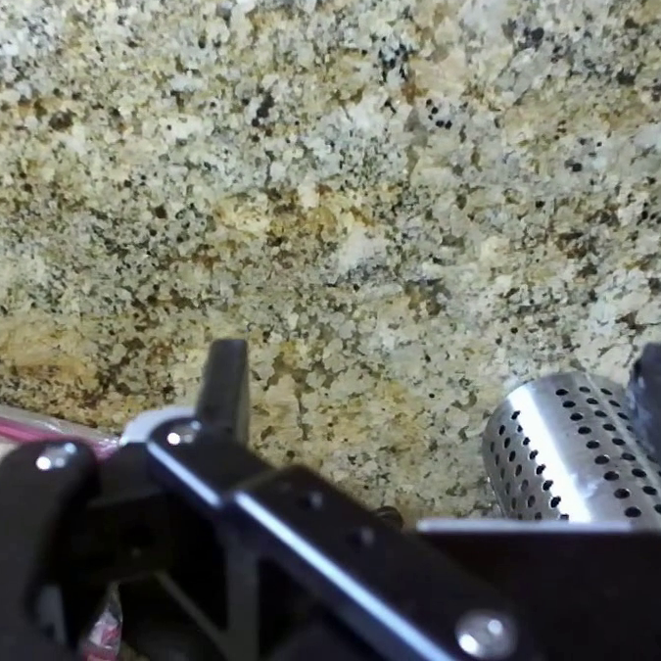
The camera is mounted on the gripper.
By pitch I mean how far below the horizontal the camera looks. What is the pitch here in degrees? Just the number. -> 64
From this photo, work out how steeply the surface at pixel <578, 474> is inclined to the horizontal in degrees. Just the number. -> 90
